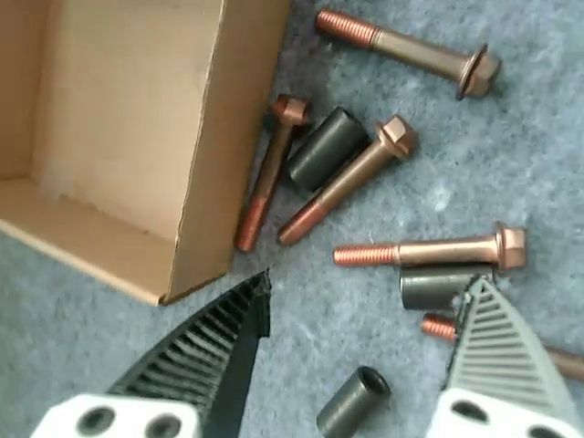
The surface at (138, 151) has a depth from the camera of 0.221 metres.
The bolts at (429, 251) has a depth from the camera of 0.163 metres.
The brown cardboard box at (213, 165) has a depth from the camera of 0.164 metres.
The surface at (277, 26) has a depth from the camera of 0.174 metres.
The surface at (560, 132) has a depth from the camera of 0.149 metres.
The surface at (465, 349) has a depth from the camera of 0.089 metres.
